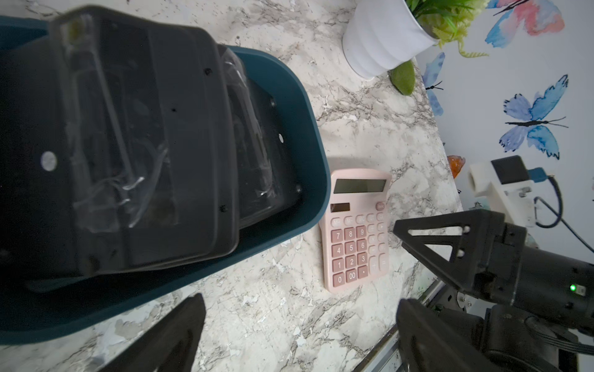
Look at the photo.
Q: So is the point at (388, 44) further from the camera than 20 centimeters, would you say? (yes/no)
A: Yes.
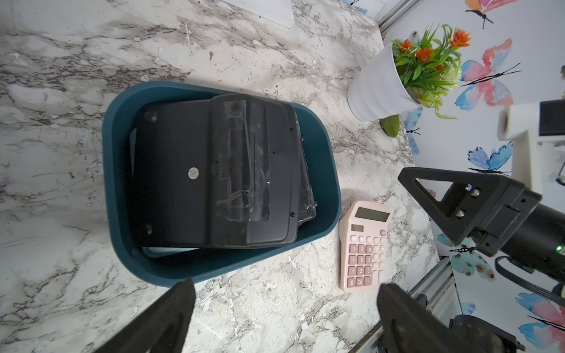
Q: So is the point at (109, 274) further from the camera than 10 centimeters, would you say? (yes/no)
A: Yes.
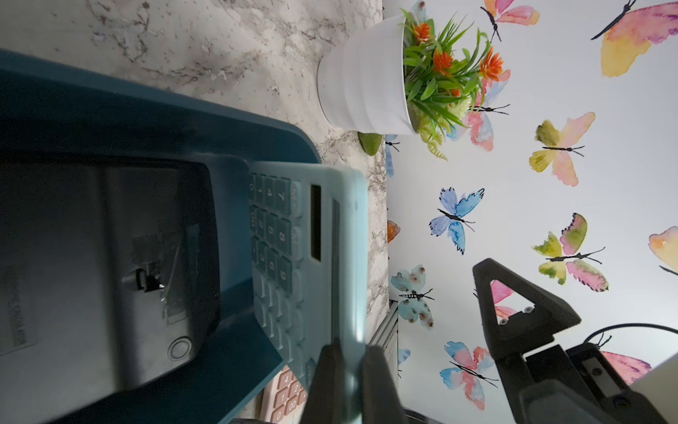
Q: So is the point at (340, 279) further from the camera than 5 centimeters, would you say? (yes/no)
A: Yes.
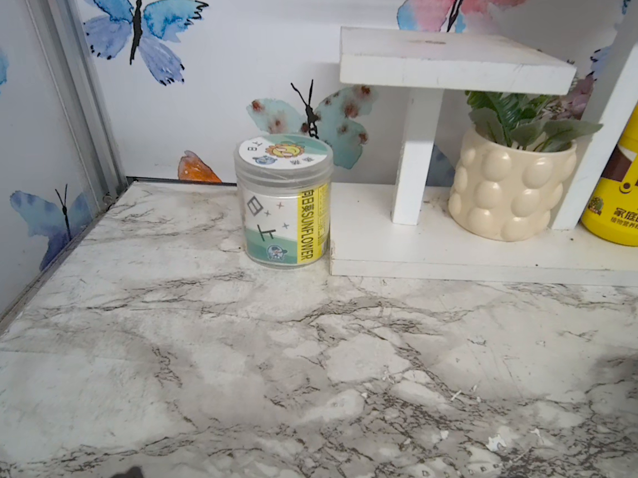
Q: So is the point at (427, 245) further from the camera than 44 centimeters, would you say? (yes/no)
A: No.
